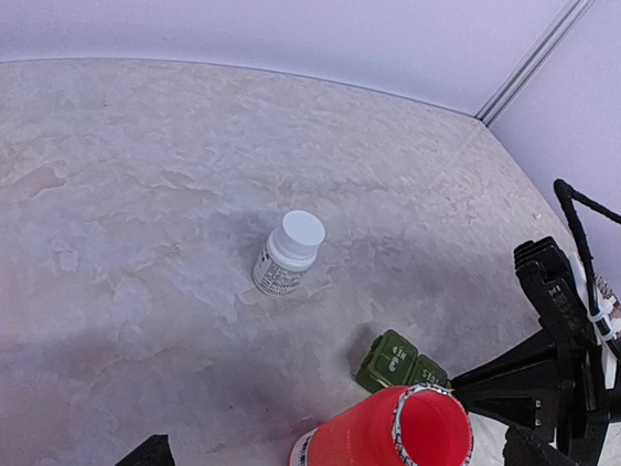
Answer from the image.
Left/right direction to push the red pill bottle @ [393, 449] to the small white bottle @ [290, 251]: left.
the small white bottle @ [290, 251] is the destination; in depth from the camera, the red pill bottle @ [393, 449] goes farther
